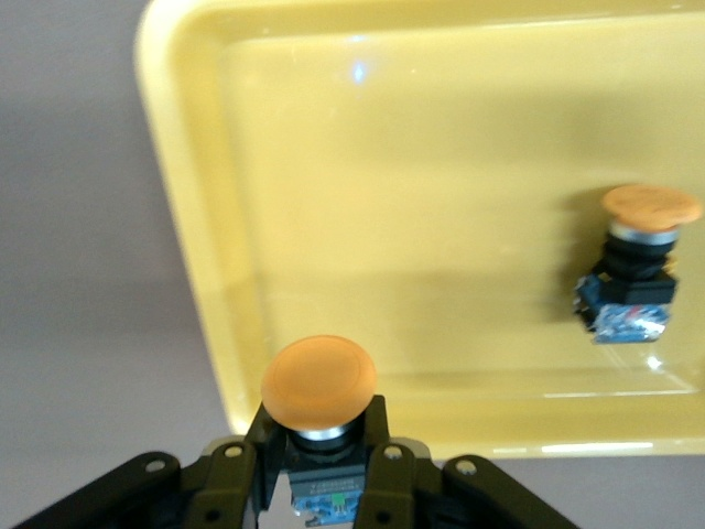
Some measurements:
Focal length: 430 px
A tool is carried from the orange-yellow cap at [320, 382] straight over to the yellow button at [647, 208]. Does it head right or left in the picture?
right
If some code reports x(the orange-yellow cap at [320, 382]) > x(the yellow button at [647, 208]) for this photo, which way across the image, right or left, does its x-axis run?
left
